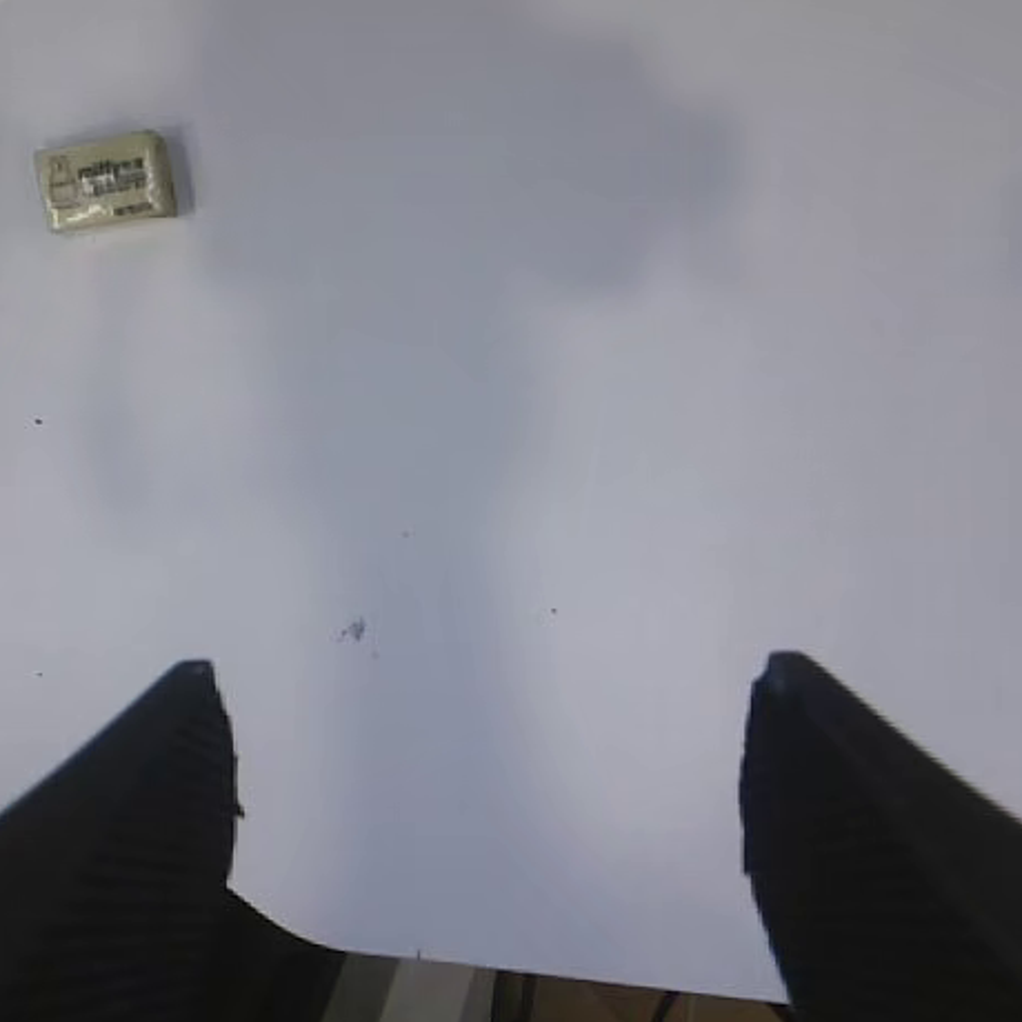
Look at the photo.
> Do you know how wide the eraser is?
I'd say 0.9 in.
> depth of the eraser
Looks like 11.3 in.
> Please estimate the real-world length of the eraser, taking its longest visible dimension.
I'd guess 1.4 in.
